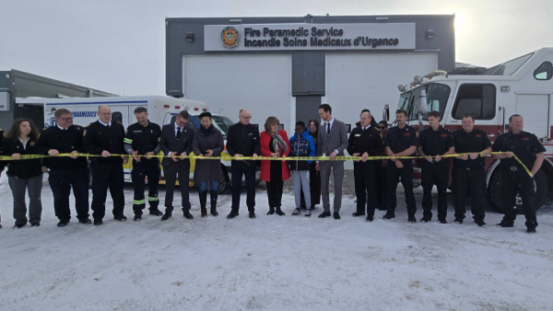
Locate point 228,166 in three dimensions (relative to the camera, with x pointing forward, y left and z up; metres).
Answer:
(9.02, 1.17, -0.25)

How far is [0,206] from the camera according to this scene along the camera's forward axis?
26.1 ft

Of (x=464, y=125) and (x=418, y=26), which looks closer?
(x=464, y=125)

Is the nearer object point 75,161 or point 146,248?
point 146,248

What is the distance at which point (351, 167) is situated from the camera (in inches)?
612

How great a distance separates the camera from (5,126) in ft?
58.1

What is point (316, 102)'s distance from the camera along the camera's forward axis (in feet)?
54.5

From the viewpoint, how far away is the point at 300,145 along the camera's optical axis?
669cm

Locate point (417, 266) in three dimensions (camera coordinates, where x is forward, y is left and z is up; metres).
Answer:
(4.15, -1.63, -1.27)

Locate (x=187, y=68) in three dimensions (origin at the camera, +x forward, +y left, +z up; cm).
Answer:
(1706, 413, 409)

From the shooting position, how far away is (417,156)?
6.18 m

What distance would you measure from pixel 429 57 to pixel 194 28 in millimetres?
10923

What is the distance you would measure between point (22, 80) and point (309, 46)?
45.9 feet

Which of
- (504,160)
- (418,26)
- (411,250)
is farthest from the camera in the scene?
(418,26)

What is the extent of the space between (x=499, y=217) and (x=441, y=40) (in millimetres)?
11797

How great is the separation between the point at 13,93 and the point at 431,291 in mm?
20229

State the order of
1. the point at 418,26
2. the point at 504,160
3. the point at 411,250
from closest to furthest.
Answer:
the point at 411,250, the point at 504,160, the point at 418,26

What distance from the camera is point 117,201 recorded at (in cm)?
654

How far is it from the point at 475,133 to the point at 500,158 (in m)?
0.56

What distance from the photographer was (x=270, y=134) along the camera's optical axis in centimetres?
669

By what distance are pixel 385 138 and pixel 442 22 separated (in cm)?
1233

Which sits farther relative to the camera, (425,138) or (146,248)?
(425,138)

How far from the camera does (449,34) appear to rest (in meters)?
15.8
